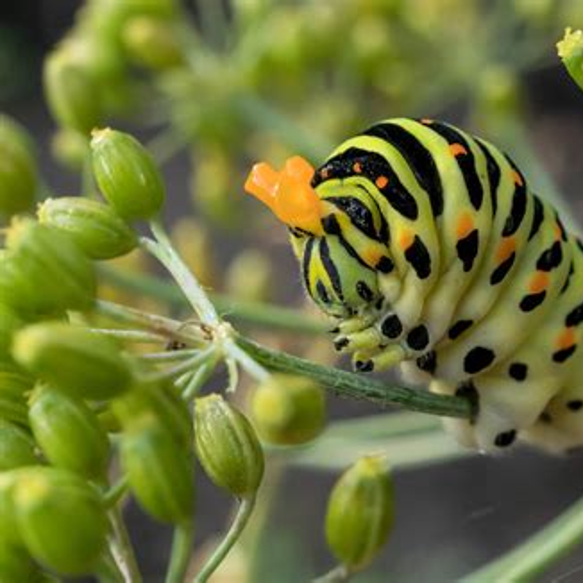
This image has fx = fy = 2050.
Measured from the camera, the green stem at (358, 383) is 107 millimetres away.
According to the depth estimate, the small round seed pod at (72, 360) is 100 millimetres from the camera.
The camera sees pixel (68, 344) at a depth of 100 millimetres.
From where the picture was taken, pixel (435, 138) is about 112 millimetres away.
